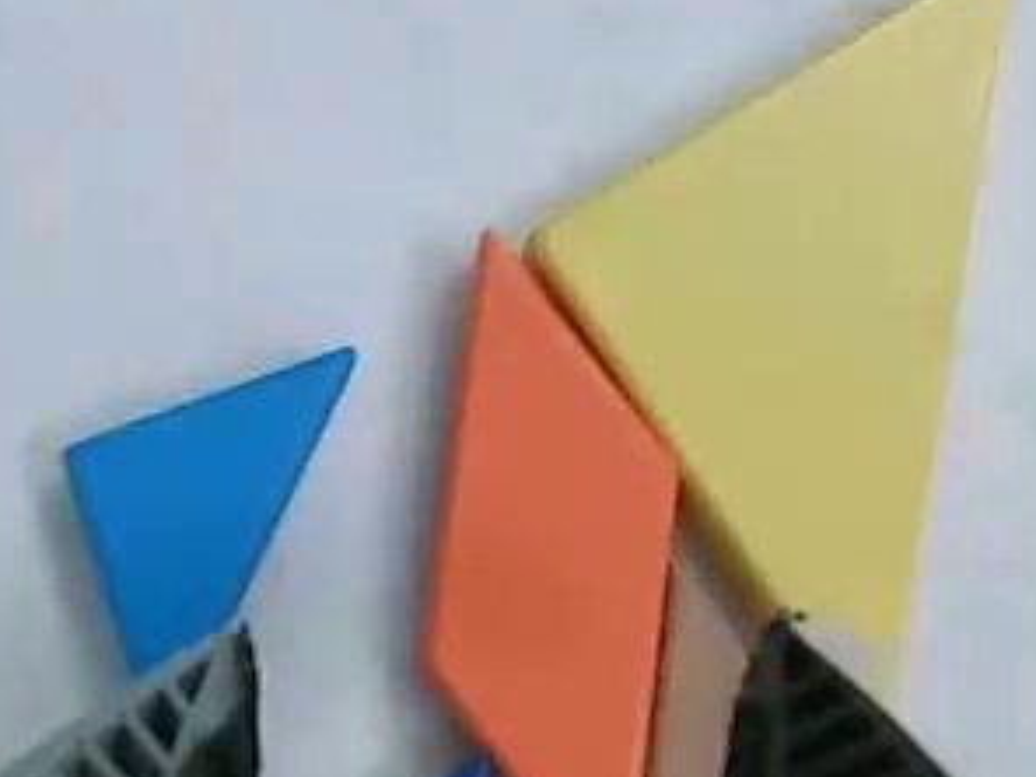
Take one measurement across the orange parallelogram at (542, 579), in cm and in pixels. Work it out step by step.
True size ~ 2.5 cm
Edges: (433, 566), (666, 594)
Size in the image = sqrt((666 - 433)**2 + (594 - 566)**2) = 235 px
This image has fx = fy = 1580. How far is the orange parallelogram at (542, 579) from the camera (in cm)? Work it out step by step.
Depth = focal length * true size / size in the image = 1580 * 2.5 / 235 = 16.8 cm
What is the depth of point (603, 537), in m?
0.168
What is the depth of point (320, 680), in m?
0.173
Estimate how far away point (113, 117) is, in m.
0.185
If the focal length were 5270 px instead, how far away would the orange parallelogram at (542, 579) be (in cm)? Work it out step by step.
Depth = focal length * true size / size in the image = 5270 * 2.5 / 235 = 56.1 cm
